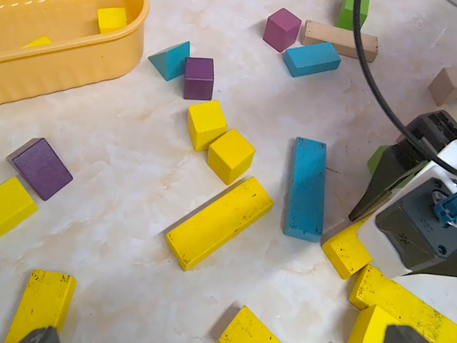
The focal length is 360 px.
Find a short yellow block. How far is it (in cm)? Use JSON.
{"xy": [42, 310], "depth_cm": 24.2}
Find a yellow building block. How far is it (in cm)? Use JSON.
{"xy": [233, 212], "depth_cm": 29.4}
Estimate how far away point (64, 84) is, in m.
0.34
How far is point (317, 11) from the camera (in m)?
0.48
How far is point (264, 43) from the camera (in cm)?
43.2
